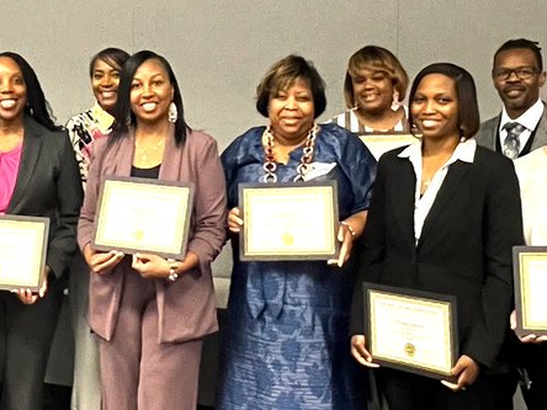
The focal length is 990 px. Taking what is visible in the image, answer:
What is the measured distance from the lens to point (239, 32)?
5.20m

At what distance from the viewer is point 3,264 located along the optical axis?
9.58ft

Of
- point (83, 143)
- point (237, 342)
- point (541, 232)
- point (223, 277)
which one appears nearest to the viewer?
point (541, 232)

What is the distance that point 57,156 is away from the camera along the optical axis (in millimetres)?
3128

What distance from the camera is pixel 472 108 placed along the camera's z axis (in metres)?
2.73

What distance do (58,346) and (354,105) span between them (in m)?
2.23

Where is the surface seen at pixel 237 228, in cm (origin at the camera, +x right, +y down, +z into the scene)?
(-11, 7, 297)

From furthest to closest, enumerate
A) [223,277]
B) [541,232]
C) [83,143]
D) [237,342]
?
[223,277], [83,143], [237,342], [541,232]

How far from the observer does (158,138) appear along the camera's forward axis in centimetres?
303

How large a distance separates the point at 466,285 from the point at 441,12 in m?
2.48

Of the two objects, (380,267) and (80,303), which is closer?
(380,267)

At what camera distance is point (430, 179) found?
2732 mm

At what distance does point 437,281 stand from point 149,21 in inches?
123

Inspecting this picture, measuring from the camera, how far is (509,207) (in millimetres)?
2630

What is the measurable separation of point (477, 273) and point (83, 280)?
1.53m

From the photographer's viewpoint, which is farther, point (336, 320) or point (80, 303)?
point (80, 303)

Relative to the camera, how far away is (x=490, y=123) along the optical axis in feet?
12.6

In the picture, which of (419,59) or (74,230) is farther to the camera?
(419,59)

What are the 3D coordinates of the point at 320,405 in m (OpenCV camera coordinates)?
(0.14, 0.60, 2.95)

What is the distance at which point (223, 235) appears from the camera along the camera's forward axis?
3.02m

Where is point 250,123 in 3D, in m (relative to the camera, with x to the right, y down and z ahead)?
(-0.13, -0.42, 5.25)

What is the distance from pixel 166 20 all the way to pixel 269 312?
274 cm

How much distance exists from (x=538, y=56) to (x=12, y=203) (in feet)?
6.14
